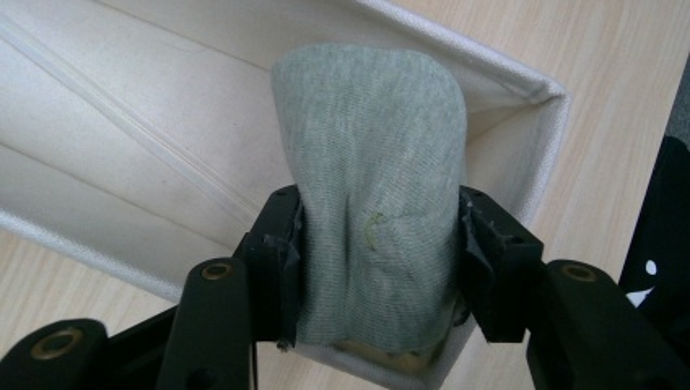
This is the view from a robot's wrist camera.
Operator: Longest side of the grey-green knitted cloth — how long?
Options: 0.117 metres | 0.073 metres
Robot: 0.073 metres
Operator: Ignore everything else; how wide is the grey-green knitted cloth?
Options: 0.020 metres | 0.005 metres | 0.010 metres | 0.038 metres
Robot: 0.038 metres
Operator: depth from camera for the grey-green knitted cloth
Options: 0.290 metres | 0.160 metres | 0.088 metres
Robot: 0.088 metres
